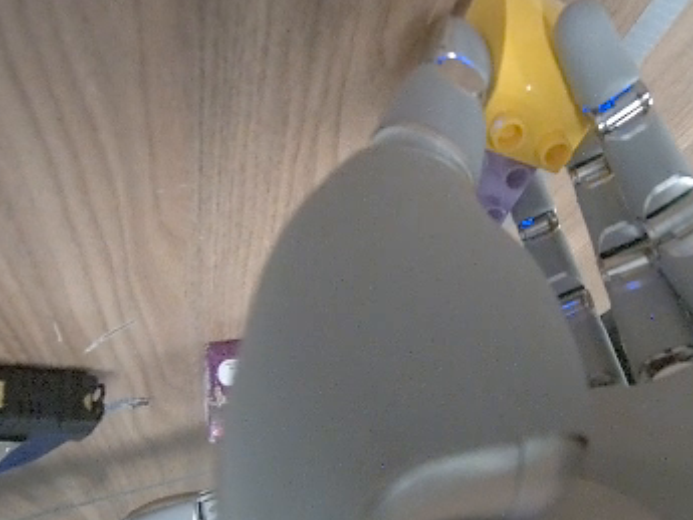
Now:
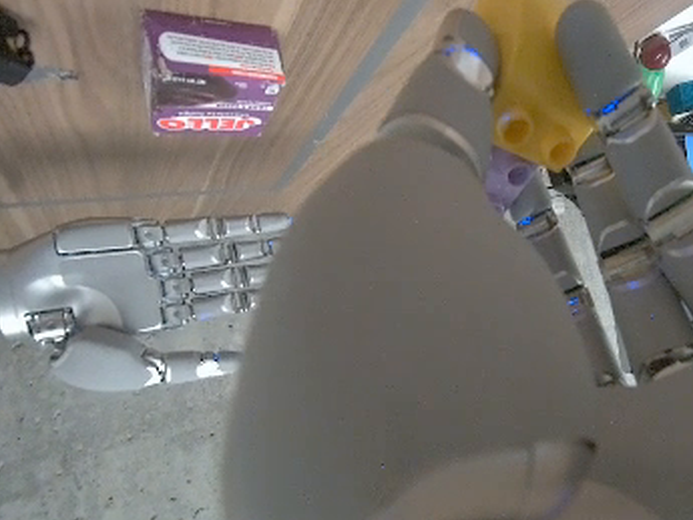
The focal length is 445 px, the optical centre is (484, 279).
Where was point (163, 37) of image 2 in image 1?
[222, 364]
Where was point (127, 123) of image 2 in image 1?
[191, 422]
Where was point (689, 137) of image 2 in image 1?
out of view
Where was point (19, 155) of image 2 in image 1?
[92, 465]
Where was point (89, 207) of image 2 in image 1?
[153, 491]
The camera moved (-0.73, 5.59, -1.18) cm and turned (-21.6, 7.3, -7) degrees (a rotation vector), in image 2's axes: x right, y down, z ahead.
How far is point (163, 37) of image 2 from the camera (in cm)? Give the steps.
In image 1: (222, 364)
Lens distortion: small, but non-square pixels can throw off triangulation
Depth ≈ 25.6 cm
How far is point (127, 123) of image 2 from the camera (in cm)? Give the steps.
In image 1: (191, 422)
Lens distortion: small, but non-square pixels can throw off triangulation
Depth ≈ 36.7 cm
